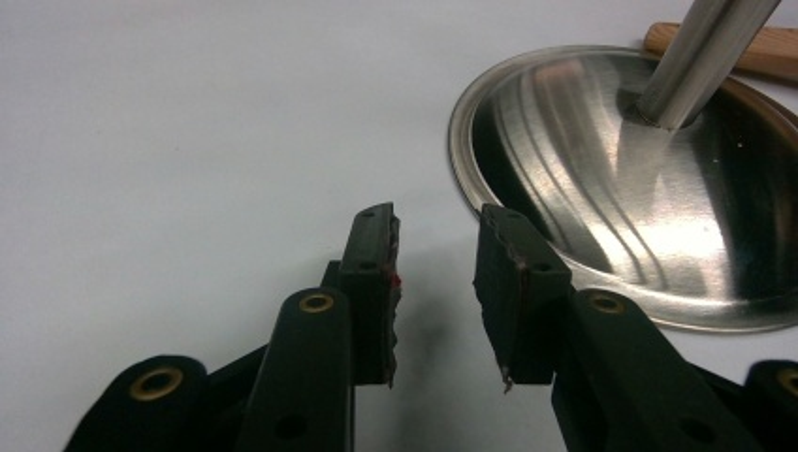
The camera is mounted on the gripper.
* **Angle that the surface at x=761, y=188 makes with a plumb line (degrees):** 83
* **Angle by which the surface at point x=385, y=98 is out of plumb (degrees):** 90
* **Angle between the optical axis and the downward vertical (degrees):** 36
